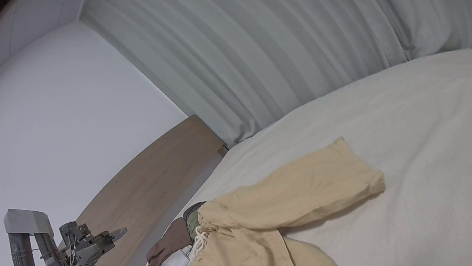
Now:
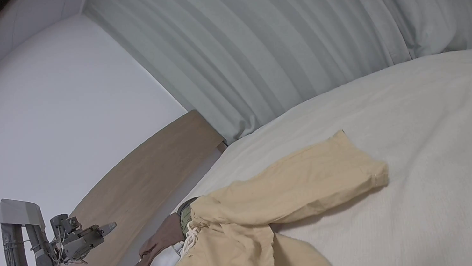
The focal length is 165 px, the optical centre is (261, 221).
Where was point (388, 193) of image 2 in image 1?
[384, 198]
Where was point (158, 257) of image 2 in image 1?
[167, 261]
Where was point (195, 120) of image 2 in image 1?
[195, 125]
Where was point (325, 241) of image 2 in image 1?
[329, 243]
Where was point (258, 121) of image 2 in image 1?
[258, 125]
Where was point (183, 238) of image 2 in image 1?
[191, 242]
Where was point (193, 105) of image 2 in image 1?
[193, 110]
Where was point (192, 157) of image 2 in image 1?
[193, 162]
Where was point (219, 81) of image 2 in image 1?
[218, 86]
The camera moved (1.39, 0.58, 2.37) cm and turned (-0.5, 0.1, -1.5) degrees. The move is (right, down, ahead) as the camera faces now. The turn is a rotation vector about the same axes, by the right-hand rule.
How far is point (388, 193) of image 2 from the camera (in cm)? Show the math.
Same point in image 1: (384, 198)
Lens distortion: too large to triangulate
Estimated depth ≈ 16.0 cm
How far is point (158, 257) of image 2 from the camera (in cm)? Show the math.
Same point in image 1: (167, 261)
Lens distortion: too large to triangulate
Estimated depth ≈ 45.9 cm
